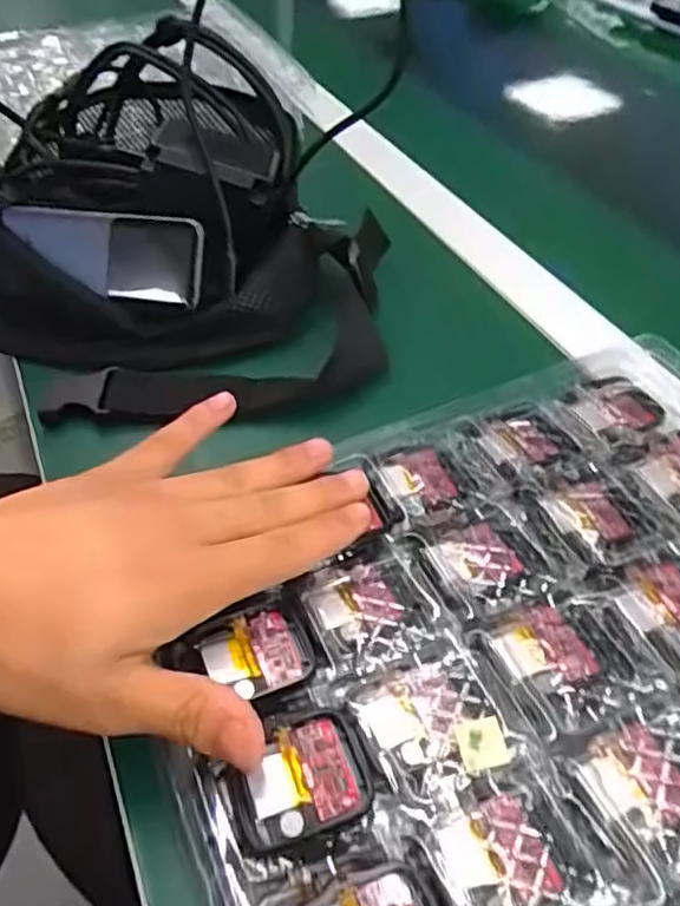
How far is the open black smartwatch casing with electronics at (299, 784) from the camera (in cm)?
24.0
